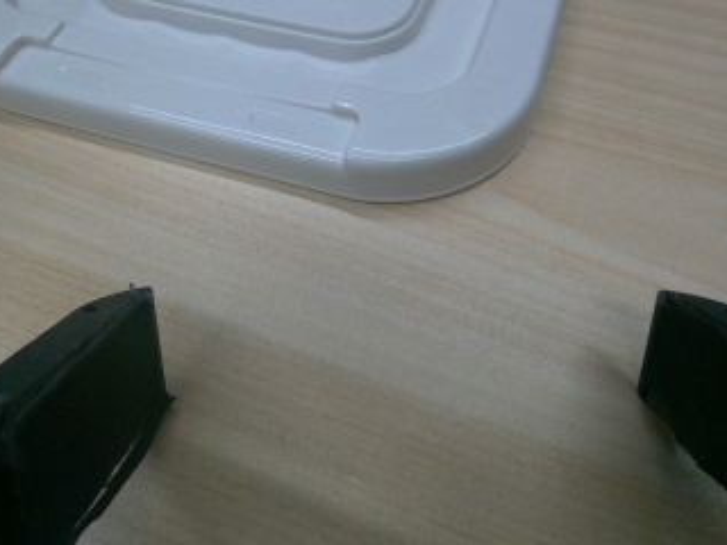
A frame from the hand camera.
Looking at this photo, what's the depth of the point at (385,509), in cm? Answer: The camera sees the point at (385,509) at a depth of 8.7 centimeters.
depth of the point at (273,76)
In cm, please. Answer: The point at (273,76) lies at roughly 12.4 centimeters from the camera.
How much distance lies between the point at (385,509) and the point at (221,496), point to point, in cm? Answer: Going straight from the point at (385,509) to the point at (221,496) covers 2.9 centimeters.
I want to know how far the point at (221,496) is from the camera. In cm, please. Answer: Relative to the camera, the point at (221,496) sits at a depth of 8.8 centimeters.
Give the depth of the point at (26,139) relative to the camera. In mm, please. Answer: In camera coordinates, the point at (26,139) has a depth of 126 millimeters.
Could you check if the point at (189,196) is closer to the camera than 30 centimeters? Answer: yes
